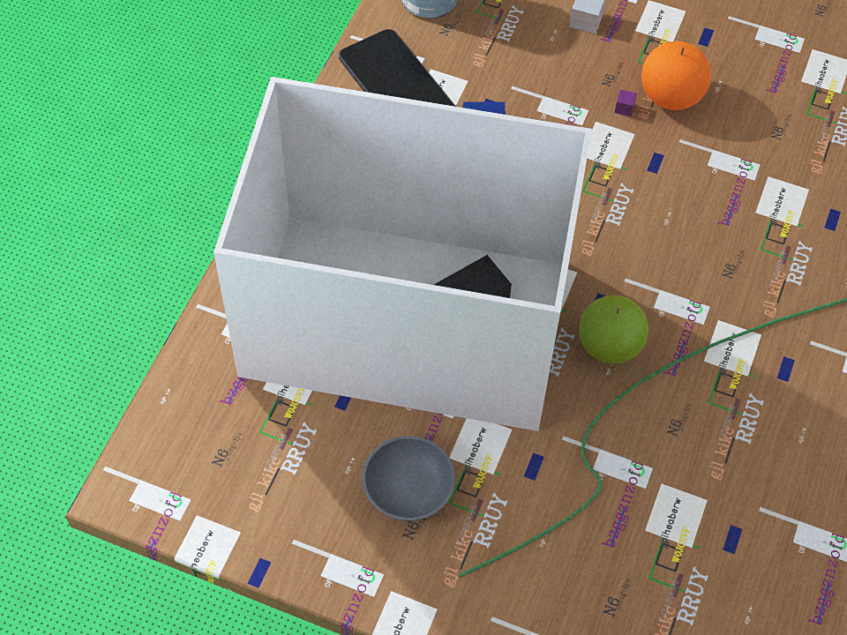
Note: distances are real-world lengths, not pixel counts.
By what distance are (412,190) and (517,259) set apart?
0.140 metres

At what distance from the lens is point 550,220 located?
1.451 m

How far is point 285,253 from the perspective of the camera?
1.513 m

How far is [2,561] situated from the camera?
81.32 inches

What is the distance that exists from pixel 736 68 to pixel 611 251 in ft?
0.976

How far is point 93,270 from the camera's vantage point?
2.322 m

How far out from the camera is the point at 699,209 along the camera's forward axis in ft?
5.098

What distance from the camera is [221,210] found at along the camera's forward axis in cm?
238.6

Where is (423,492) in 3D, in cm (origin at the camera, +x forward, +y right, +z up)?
(137.4, 0.0, -16.5)

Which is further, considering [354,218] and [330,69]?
[330,69]

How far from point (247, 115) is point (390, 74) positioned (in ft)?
2.950

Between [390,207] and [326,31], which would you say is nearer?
[390,207]

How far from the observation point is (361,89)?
163.2 centimetres

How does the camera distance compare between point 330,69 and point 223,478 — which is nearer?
point 223,478

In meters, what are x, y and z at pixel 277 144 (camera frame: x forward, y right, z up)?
(1.409, -0.141, 0.167)

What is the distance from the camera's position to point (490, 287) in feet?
4.770

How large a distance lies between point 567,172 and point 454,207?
137mm

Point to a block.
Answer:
[587, 15]
